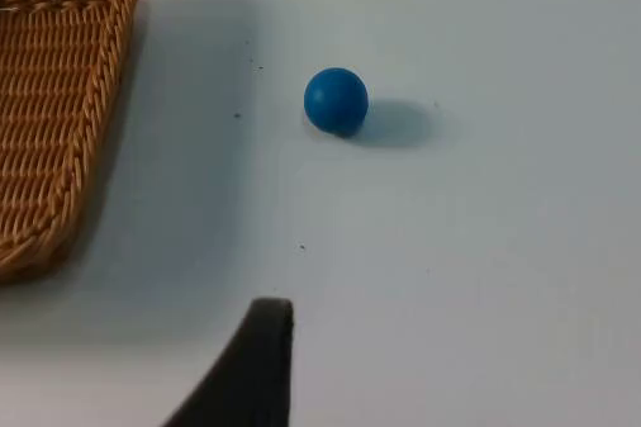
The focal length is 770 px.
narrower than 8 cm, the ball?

yep

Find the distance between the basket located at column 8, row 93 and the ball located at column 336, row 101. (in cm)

about 23.1 cm

